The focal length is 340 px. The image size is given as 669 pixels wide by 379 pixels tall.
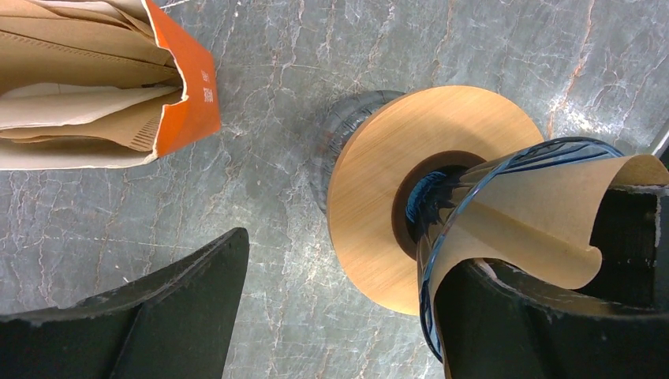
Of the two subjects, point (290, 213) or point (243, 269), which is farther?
point (290, 213)

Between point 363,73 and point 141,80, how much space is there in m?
0.146

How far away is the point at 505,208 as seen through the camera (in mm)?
124

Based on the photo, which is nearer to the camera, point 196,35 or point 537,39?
point 196,35

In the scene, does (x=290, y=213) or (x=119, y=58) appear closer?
(x=119, y=58)

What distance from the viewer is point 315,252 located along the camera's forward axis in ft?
0.909

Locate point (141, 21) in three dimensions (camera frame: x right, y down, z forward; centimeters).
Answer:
(-7.1, -6.1, 12.2)

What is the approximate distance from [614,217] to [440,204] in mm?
53

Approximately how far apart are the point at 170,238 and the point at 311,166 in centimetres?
11.6

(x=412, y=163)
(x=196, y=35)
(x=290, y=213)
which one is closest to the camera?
(x=412, y=163)

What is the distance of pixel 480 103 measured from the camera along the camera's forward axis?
154mm

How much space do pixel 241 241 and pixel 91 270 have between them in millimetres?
181

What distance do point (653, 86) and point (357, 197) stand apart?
1.088 feet

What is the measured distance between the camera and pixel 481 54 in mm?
267

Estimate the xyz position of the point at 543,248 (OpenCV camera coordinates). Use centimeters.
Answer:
(6.8, 1.9, 11.3)

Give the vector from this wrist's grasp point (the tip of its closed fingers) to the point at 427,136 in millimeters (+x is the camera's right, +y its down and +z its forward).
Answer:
(42, -43, 6)

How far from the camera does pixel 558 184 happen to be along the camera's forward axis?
0.367ft

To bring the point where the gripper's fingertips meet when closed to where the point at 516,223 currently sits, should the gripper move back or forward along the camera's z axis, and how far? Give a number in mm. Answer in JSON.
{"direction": "back", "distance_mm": 29}

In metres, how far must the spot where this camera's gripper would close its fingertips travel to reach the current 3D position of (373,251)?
0.028

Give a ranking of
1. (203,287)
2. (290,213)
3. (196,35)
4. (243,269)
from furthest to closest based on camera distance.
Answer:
1. (290,213)
2. (196,35)
3. (243,269)
4. (203,287)

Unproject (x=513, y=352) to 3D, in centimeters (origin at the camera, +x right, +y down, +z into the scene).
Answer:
(3.7, 3.5, 7.3)

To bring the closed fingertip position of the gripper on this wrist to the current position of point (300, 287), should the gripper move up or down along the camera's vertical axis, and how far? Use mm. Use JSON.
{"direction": "down", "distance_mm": 61}

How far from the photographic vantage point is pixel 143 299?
0.241 feet

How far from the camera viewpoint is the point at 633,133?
31.7cm

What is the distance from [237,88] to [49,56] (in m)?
0.102

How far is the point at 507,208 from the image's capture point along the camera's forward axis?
0.123 metres

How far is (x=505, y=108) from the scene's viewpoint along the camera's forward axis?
0.519ft
